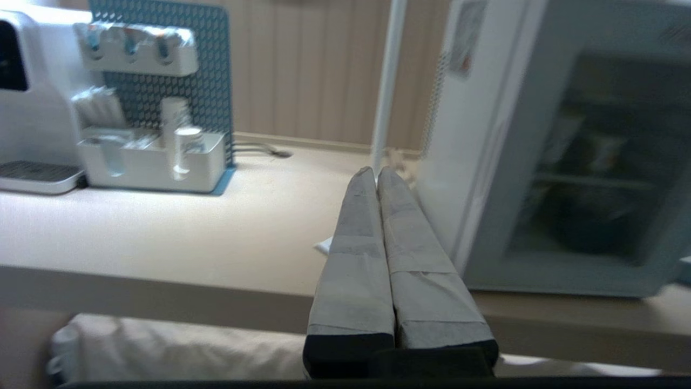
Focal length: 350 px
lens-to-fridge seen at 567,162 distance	63.7 cm
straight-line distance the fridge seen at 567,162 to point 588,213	10.5 cm
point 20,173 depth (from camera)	78.0 cm
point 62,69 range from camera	74.0 cm
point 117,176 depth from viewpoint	79.7 cm
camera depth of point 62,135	80.3 cm
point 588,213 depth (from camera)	65.0 cm
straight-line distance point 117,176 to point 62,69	24.2 cm
